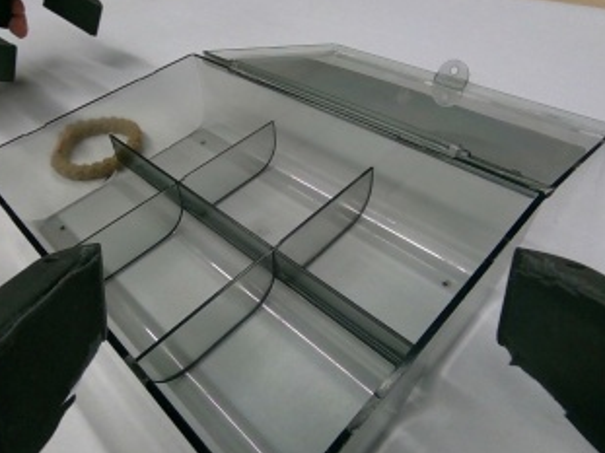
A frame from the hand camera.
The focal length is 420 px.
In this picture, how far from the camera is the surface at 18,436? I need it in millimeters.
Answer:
56
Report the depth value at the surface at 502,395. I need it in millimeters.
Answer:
141
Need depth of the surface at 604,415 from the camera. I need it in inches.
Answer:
2.9
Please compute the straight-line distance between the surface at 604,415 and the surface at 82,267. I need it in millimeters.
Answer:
92
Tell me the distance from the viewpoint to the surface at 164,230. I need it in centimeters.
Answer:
18.8
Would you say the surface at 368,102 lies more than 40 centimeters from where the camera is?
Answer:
No.
